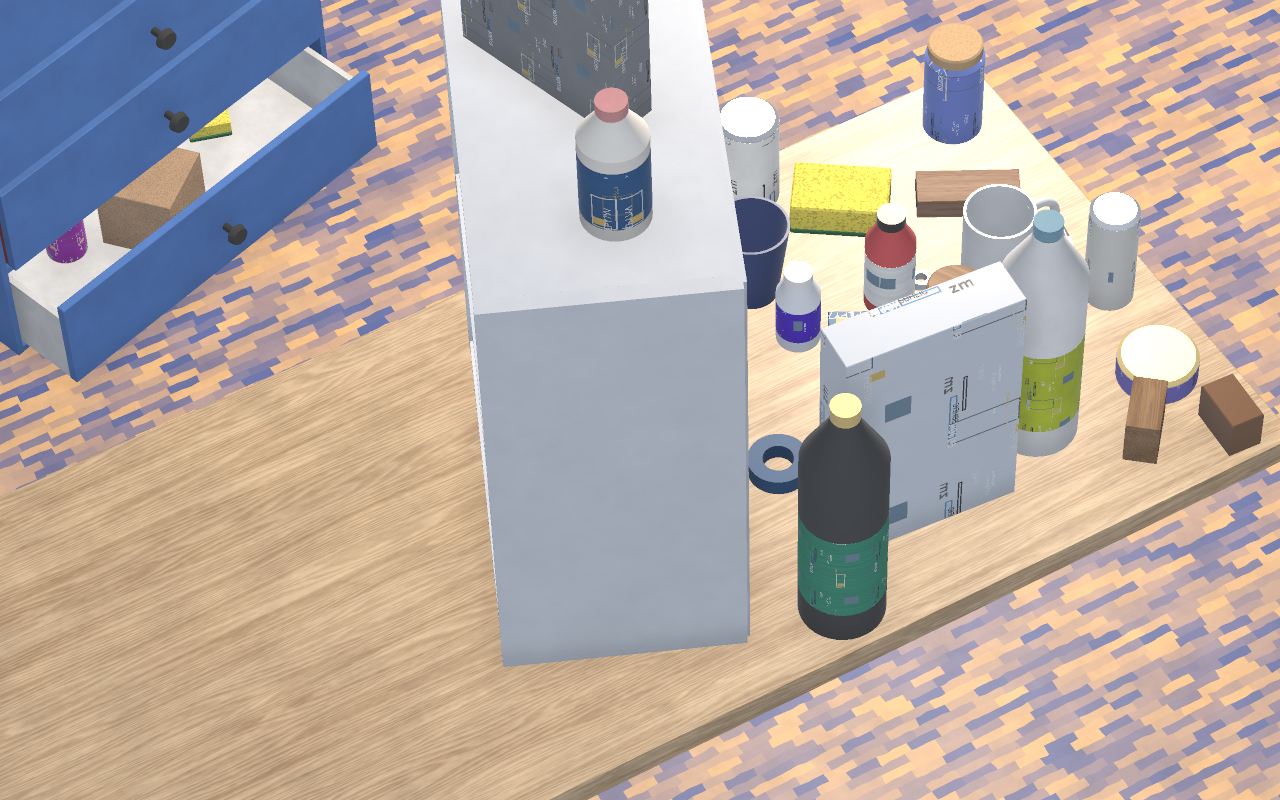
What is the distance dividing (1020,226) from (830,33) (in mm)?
1291

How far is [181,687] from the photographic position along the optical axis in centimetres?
431.5

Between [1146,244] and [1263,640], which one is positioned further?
[1146,244]

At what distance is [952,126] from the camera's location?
471.6 centimetres

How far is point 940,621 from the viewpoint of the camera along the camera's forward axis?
4365 millimetres

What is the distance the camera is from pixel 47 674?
4.329 m

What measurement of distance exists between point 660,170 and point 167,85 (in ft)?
5.165

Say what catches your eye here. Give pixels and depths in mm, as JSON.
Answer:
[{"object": "can", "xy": [1112, 250], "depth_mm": 4513}]

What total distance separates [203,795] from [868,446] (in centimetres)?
72.4

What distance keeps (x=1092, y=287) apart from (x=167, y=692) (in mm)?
1048

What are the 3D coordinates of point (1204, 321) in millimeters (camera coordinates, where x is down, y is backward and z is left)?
(-99, -5528, -709)

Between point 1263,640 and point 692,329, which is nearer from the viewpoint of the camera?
point 692,329

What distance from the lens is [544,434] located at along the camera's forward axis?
13.283 feet

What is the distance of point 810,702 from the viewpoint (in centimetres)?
517.2

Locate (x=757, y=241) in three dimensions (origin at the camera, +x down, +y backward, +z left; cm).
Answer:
(-16.6, -461.0, -12.3)

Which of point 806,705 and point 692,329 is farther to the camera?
point 806,705

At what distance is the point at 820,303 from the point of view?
453.4 centimetres

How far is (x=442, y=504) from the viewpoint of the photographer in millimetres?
4451
